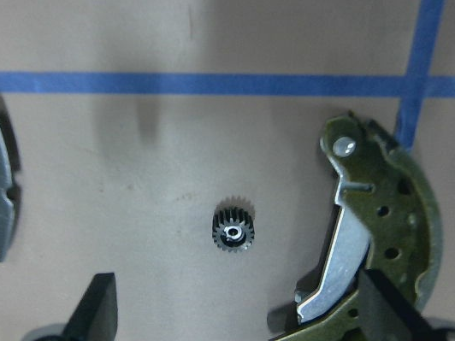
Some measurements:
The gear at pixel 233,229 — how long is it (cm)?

2.9

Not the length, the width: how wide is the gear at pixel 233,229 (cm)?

2.0

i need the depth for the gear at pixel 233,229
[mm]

205

